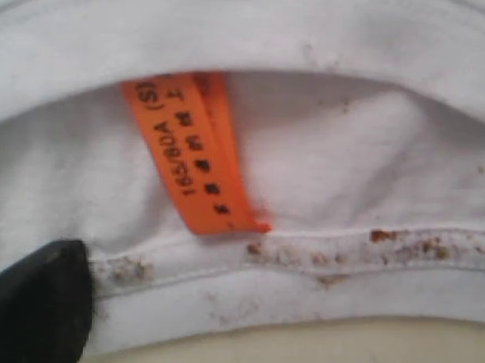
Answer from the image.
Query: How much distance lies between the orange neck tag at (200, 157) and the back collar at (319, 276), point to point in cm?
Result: roughly 3.6 cm
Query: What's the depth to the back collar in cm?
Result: roughly 11.6 cm
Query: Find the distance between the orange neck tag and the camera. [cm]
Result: roughly 10.2 cm
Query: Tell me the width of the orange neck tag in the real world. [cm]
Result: roughly 1.6 cm
